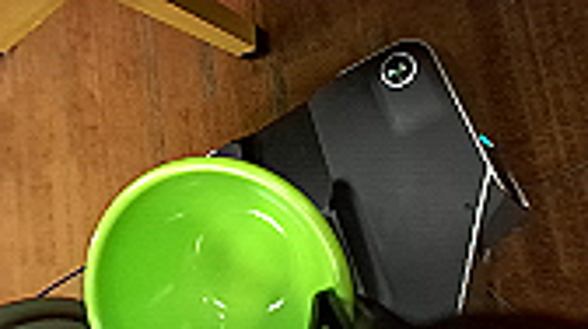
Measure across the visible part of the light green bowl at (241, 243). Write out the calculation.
Physical span ≈ 11.2 cm
Opposite edges: (92, 243), (337, 243)
Span in pixels = 337 - 92 = 245 px
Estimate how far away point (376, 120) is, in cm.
51.4
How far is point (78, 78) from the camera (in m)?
1.58
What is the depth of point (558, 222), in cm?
61.0
